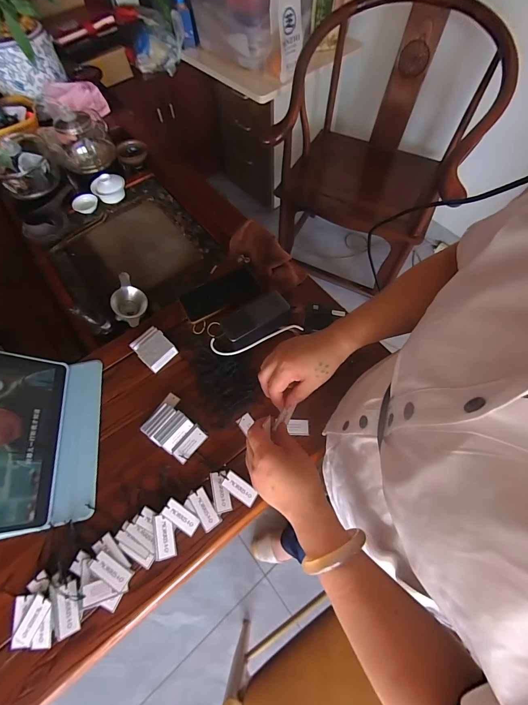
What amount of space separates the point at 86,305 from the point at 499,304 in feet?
2.555

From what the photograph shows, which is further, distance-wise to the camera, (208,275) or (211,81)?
(211,81)

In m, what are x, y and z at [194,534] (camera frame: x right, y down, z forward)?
(-0.104, 0.270, 0.496)

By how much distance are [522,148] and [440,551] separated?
64.10 inches

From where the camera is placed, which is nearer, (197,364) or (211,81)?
(197,364)

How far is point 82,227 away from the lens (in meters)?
0.833

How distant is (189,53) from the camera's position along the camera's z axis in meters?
1.253

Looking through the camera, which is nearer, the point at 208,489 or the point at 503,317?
the point at 503,317

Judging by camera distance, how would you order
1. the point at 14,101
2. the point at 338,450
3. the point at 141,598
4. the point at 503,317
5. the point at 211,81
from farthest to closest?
the point at 211,81, the point at 14,101, the point at 141,598, the point at 338,450, the point at 503,317

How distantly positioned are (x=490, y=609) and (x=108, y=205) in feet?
3.349

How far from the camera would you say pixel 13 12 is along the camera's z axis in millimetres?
758

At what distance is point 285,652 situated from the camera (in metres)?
0.687

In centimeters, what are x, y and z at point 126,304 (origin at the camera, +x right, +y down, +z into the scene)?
(-30.3, -10.9, 68.9)

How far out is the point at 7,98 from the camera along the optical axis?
2.981ft

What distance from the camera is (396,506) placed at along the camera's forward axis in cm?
23.2

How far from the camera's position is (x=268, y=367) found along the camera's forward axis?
41.5 centimetres

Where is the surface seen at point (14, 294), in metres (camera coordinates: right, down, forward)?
(-0.642, -0.154, 0.810)

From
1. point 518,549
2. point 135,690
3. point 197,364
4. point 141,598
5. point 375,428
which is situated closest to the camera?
point 518,549

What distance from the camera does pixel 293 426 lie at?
0.551 metres

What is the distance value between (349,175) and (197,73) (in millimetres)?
773

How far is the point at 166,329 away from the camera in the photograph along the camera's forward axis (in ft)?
2.084

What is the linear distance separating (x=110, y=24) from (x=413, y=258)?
1662 millimetres

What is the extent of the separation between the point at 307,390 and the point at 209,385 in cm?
23.4
